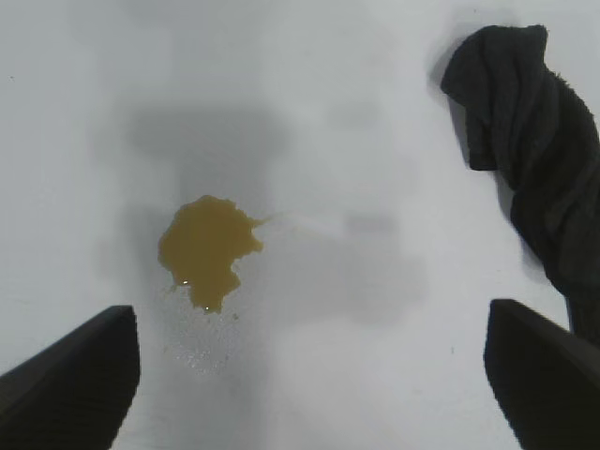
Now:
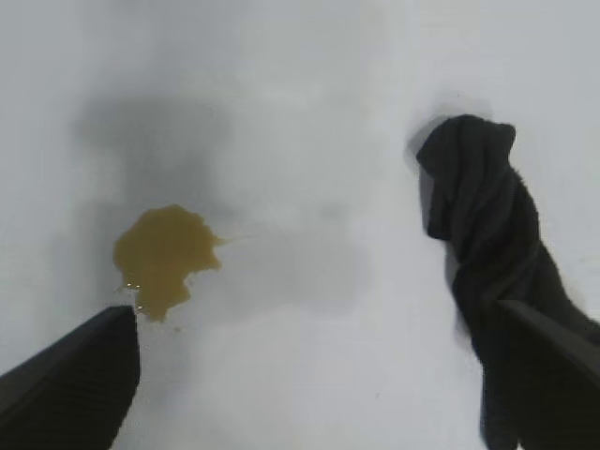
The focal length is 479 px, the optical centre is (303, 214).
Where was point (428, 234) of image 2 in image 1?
[472, 168]
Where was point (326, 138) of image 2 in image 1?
[342, 91]
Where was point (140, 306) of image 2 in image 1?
[195, 300]
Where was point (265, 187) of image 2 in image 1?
[291, 158]
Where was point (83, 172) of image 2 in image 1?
[115, 183]
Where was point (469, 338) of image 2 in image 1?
[541, 269]
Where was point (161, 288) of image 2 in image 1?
[211, 280]
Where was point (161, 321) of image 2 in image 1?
[218, 310]
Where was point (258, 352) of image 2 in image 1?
[318, 325]
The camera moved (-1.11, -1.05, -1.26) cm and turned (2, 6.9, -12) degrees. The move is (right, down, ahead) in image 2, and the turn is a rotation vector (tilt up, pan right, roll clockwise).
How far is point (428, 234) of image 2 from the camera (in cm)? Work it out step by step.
Match in image 1: (472, 168)
Lens distortion: small
With the camera's turn undone = (472, 168) rotated by (-2, -6.9, 12) degrees = (414, 215)
Shift in y = 215 - 234 = -19 px
Pixels from centre = 215 - 214 = 1 px
Depth = (focal length * move down - pixels from centre * move ahead) / shift = (479 * (-1.05) - 1 * (-1.26)) / (-19) = (-502.95 - (-1.26)) / (-19) = -501.69 / (-19) = 26.4 cm
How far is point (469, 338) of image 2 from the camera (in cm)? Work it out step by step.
Match in image 1: (541, 269)
Lens distortion: small
With the camera's turn undone = (541, 269) rotated by (-2, -6.9, 12) degrees = (457, 323)
Shift in y = 323 - 338 = -15 px
Pixels from centre = 323 - 214 = 109 px
Depth = (focal length * move down - pixels from centre * move ahead) / shift = (479 * (-1.05) - 109 * (-1.26)) / (-15) = (-502.95 - (-137.34)) / (-15) = -365.61 / (-15) = 24.4 cm
